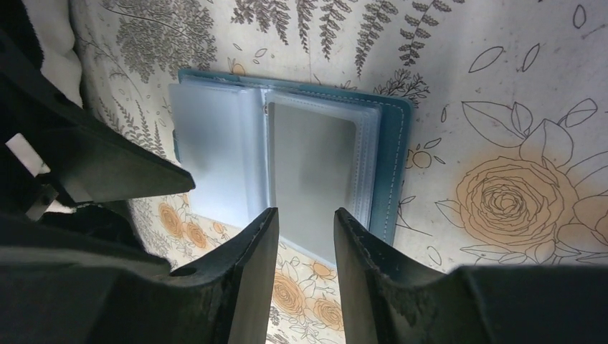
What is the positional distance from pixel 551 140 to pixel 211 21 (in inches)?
6.99

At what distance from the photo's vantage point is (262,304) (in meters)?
0.100

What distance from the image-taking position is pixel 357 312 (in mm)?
79

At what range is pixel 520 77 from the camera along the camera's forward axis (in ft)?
0.350

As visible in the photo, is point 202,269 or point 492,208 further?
point 492,208

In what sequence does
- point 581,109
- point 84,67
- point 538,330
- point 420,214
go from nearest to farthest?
1. point 538,330
2. point 581,109
3. point 420,214
4. point 84,67

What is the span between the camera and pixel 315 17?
0.143 meters

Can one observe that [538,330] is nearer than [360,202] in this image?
Yes

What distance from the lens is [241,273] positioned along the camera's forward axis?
0.072 metres

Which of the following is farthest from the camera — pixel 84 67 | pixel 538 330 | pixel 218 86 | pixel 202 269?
pixel 84 67

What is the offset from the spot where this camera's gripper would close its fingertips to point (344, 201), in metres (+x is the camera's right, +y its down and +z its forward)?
(0.020, -0.005, 0.009)

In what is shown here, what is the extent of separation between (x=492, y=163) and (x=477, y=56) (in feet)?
0.136

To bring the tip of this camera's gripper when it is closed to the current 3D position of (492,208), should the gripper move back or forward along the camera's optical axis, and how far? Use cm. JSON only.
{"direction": "back", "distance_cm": 2.2}

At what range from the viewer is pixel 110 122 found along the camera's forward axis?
309 millimetres

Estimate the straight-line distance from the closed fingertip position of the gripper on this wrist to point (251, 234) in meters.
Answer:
0.048

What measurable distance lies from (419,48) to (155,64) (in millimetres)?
194

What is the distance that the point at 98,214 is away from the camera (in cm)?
32.0

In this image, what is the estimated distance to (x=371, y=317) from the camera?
61 mm

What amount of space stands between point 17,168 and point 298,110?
0.160m

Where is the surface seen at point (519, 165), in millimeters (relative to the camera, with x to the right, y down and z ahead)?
(81, -4, 117)

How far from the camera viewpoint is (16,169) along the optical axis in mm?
170

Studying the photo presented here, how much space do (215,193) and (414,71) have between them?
0.152 m

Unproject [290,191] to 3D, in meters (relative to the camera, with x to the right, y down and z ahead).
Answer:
(-0.010, 0.009, 0.178)

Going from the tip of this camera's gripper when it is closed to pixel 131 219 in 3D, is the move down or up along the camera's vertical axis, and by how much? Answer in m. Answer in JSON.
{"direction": "down", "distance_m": 0.035}

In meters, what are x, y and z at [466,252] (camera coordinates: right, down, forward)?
(0.073, 0.035, 0.142)

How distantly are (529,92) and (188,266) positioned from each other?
0.123 metres
